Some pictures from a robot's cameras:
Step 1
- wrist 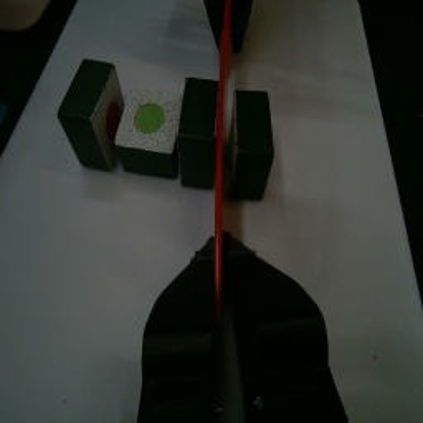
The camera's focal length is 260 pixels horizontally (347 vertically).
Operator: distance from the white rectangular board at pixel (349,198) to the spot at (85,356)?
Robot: About 173 millimetres
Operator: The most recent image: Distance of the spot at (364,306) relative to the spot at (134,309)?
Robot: About 129 millimetres
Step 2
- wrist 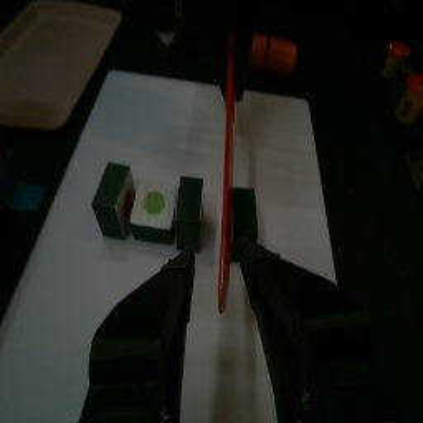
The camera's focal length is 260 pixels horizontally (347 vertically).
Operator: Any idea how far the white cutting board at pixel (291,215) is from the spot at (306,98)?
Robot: About 151 millimetres
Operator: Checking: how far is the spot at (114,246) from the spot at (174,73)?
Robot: About 201 millimetres
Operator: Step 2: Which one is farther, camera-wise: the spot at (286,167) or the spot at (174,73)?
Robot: The spot at (174,73)
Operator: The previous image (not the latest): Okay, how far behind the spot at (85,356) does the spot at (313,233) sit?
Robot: About 26 millimetres
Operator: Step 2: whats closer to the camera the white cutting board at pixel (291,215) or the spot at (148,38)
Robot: The white cutting board at pixel (291,215)
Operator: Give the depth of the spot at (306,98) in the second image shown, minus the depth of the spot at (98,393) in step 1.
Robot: 216 millimetres
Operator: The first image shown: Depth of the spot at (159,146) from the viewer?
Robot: About 153 millimetres
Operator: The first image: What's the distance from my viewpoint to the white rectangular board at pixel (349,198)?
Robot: About 169 millimetres
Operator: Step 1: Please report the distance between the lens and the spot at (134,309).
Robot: About 143 millimetres
